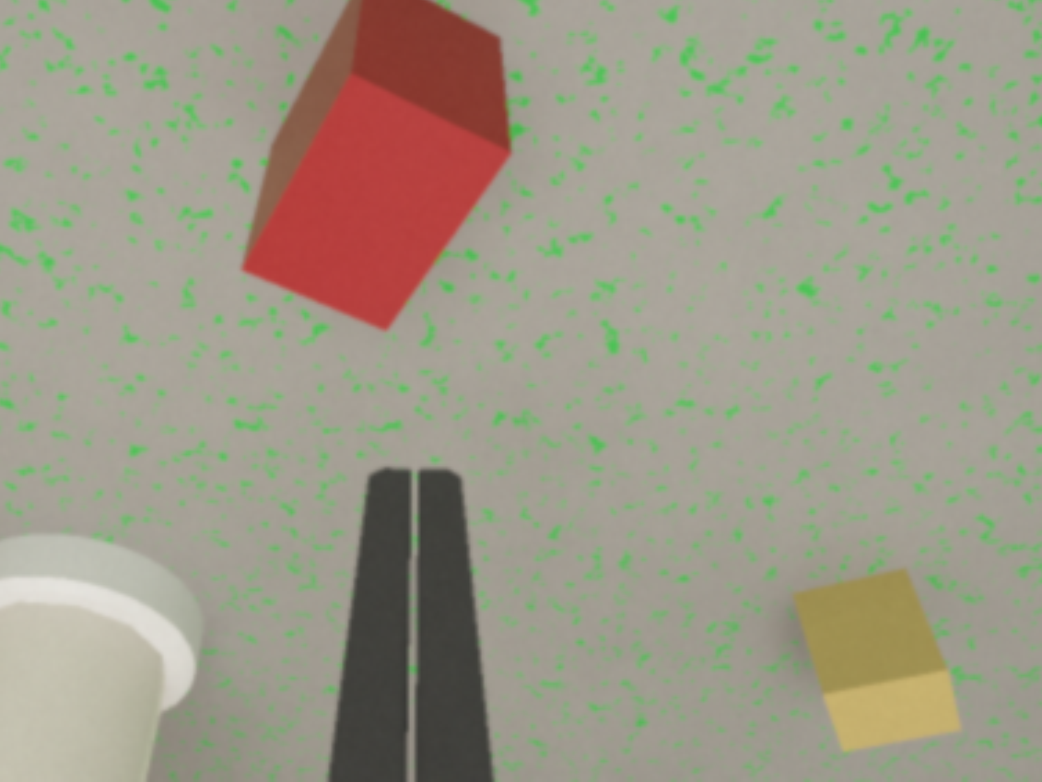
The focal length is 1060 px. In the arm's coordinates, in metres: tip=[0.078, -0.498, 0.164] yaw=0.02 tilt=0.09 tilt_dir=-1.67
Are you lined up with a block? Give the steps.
Block: at (380, 153)
Spot straight below the gripper: (422, 190)
Gap right in the image ≈ -0.009 m
Gap up in the image ≈ 0.008 m
Image right, in the arm's axes = (cos(yaw), sin(yaw)) = (cos(0.02), sin(0.02)) = (1.000, 0.020)
Image up, in the arm's axes = (-sin(yaw), cos(yaw)) = (-0.020, 1.000)
Move = gap right * image right + gap up * image up = -0.009 * (1.000, 0.020) + 0.008 * (-0.020, 1.000) = (-0.009, 0.008) m
New position = tip + move = (0.078, -0.498) + (-0.009, 0.008) = (0.069, -0.490) m
Distance to move = sqrt((-0.009)^2 + 0.008^2) = 0.012 m
Lined up (within 0.02 m)? 0.012 < 0.02, so yes
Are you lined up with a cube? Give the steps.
Cube: at (877, 661)
Spot straight below the gripper: (422, 190)
Gap right in the image ≈ 0.146 m
Gap up in the image ≈ -0.188 m
Image right, in the arm's axes = (cos(yaw), sin(yaw)) = (cos(0.02), sin(0.02)) = (1.000, 0.020)
Image up, in the arm's axes = (-sin(yaw), cos(yaw)) = (-0.020, 1.000)
Move = gap right * image right + gap up * image up = 0.146 * (1.000, 0.020) + (-0.188) * (-0.020, 1.000) = (0.150, -0.185) m
New position = tip + move = (0.078, -0.498) + (0.150, -0.185) = (0.228, -0.683) m
Distance to move = sqrt(0.150^2 + (-0.185)^2) = 0.238 m
Lined up (within 0.02 m)? 0.238 >= 0.02, so no
